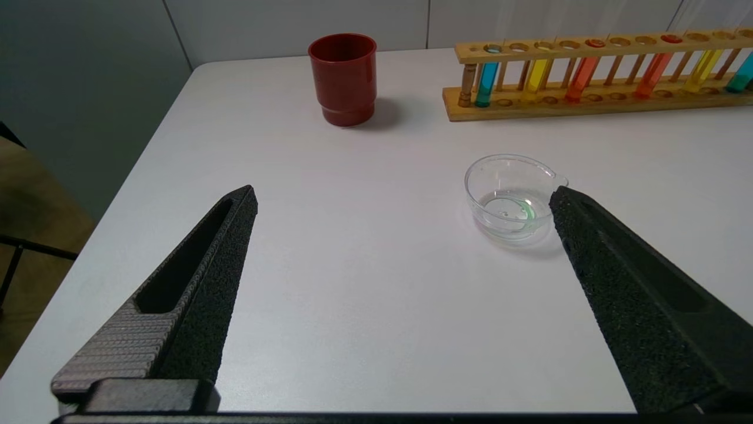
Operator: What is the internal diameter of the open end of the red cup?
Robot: 2.9 inches
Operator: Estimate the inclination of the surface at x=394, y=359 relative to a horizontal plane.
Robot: 0 deg
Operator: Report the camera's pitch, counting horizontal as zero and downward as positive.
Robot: 48 deg
